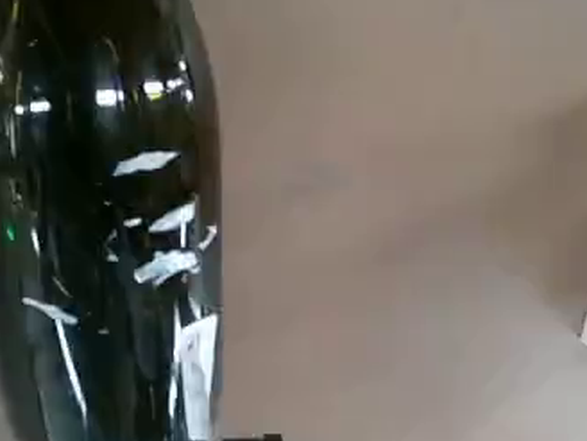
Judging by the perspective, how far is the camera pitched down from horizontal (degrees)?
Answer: 51
